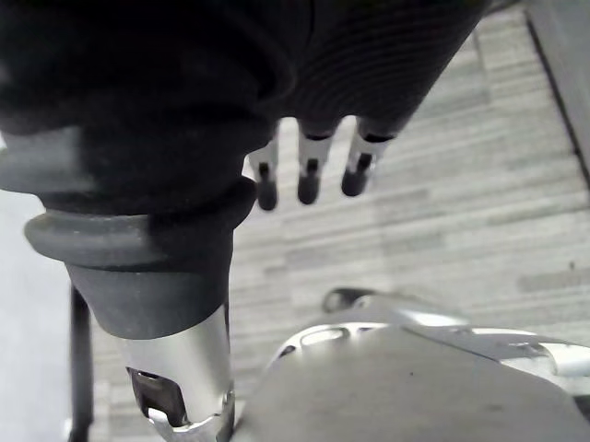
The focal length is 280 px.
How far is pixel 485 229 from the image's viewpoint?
20.78 inches

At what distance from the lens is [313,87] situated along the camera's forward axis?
0.263 feet

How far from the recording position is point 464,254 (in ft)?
1.74

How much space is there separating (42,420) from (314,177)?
0.80m

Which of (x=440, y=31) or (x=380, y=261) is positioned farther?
(x=380, y=261)

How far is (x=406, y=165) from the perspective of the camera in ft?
1.92

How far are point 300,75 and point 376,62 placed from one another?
20 millimetres

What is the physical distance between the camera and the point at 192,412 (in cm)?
9.4

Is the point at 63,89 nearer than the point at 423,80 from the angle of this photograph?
Yes

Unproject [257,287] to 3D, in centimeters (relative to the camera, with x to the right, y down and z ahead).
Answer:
(-6.3, 12.4, 63.0)

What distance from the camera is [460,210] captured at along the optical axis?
544mm

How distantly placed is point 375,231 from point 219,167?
562 millimetres

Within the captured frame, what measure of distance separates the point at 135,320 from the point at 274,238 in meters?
0.57

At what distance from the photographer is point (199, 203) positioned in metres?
0.06

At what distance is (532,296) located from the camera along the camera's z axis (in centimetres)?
49.1

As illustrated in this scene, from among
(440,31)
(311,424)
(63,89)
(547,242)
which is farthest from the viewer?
(547,242)

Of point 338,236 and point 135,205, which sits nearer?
point 135,205

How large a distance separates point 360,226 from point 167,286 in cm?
55.4

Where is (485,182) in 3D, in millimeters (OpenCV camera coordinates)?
(389, -98, 540)

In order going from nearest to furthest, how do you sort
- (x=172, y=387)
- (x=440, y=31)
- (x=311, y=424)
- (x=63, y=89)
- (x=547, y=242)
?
(x=63, y=89) < (x=440, y=31) < (x=172, y=387) < (x=311, y=424) < (x=547, y=242)

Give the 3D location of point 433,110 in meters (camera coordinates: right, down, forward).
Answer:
(0.314, -0.261, 0.589)

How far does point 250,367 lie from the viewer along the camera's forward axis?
604 mm

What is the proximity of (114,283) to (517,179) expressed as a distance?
67.7 cm
